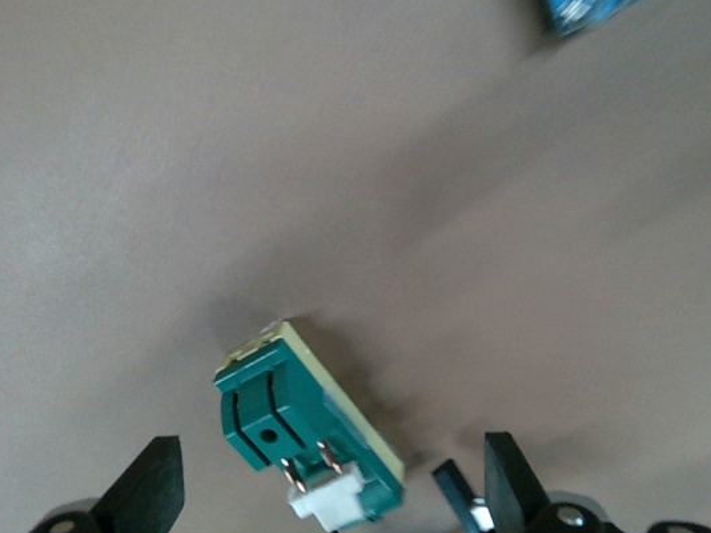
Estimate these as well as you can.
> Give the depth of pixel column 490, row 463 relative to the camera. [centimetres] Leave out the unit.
14.1
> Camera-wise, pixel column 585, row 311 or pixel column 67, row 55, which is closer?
pixel column 67, row 55
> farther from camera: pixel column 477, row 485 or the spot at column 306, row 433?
pixel column 477, row 485
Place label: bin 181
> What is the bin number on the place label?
The bin number is 181.
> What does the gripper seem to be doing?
It seems to be approaching a small part on the surface, perhaps to pick it up.
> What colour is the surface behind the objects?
The surface is a plain greyish beige.
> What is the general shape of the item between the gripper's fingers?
It is roughly a rectangular block.
